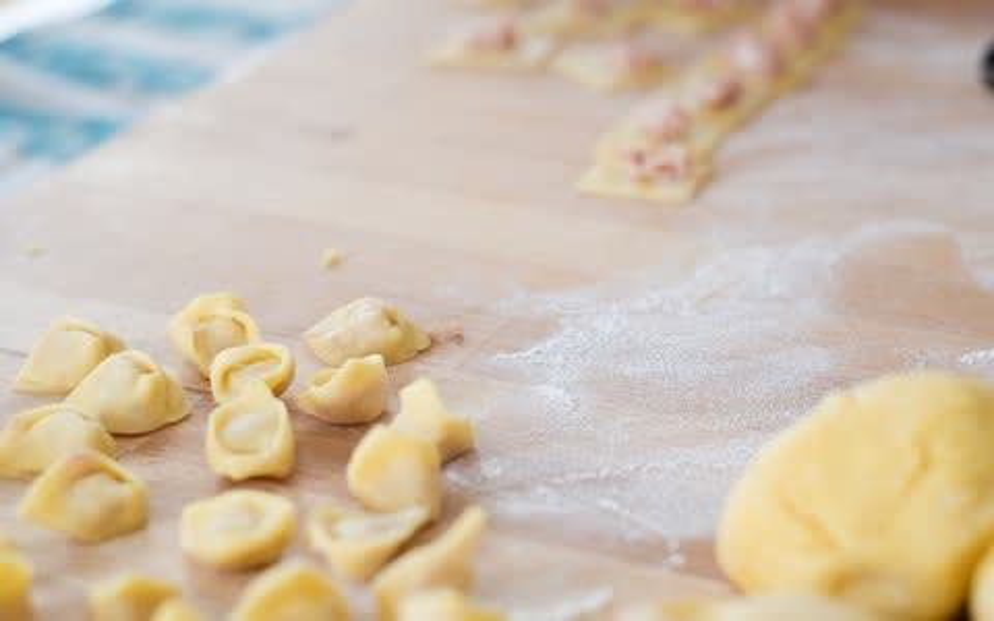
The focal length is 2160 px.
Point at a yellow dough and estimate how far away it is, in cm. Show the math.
Position in the image: (88, 497)
Edges: (25, 495), (148, 501)
Size in pixels = √((148 - 25)² + (501 - 495)²) = 123 px
Real size ≈ 3.0 cm
Distance from the camera = focal length · real size / size in pixels = 2160 · 3.0 / 123 = 52.7 cm
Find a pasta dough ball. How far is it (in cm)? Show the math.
Position in the image: (365, 334)
Edges: (305, 334), (425, 334)
Size in pixels = 425 - 305 = 120 px
Real size ≈ 3.3 cm
Distance from the camera = focal length · real size / size in pixels = 2160 · 3.3 / 120 = 59.4 cm
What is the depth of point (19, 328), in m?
0.622
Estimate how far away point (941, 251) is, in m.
0.645
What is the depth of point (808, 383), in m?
0.581
